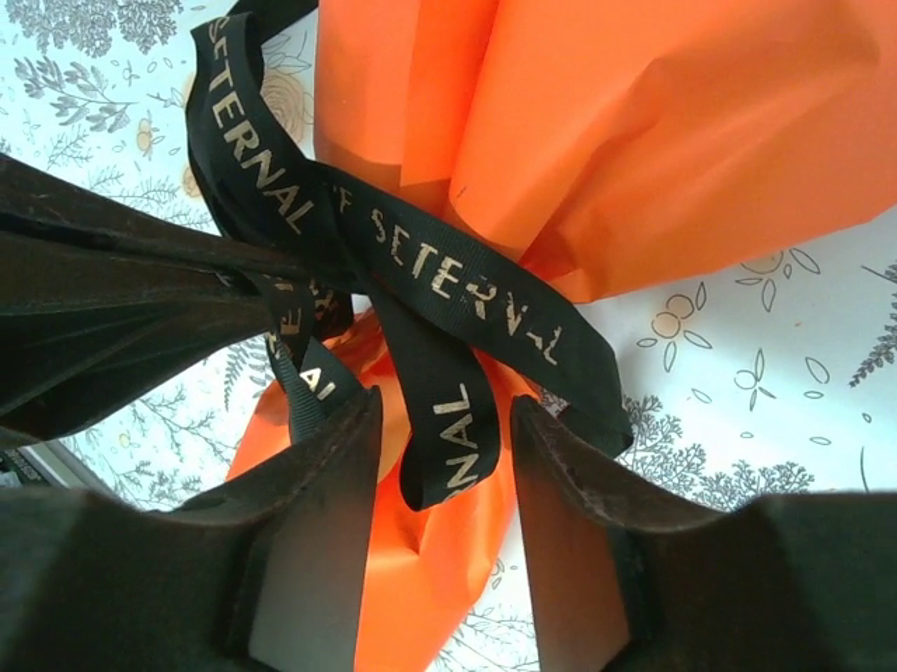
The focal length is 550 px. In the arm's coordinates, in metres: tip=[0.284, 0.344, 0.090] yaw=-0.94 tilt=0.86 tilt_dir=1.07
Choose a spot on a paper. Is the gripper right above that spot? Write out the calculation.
Paper: at (631, 140)
Where the gripper would land: (444, 404)
Gap right in the picture ≈ 0.046 m
Gap up in the picture ≈ 0.065 m
Picture right, in the arm's axes = (cos(yaw), sin(yaw)) = (cos(-0.94), sin(-0.94)) = (0.590, -0.808)
Picture up, in the arm's axes = (-sin(yaw), cos(yaw)) = (0.808, 0.590)
Move = gap right · picture right + gap up · picture up = 0.046 · (0.590, -0.808) + 0.065 · (0.808, 0.590) = (0.080, 0.001) m
New position = tip + move = (0.284, 0.344) + (0.080, 0.001) = (0.364, 0.345) m
Distance to move = √(0.080² + 0.001²) = 0.080 m
Lined up (within 0.02 m)? 0.080 ≥ 0.02, so no
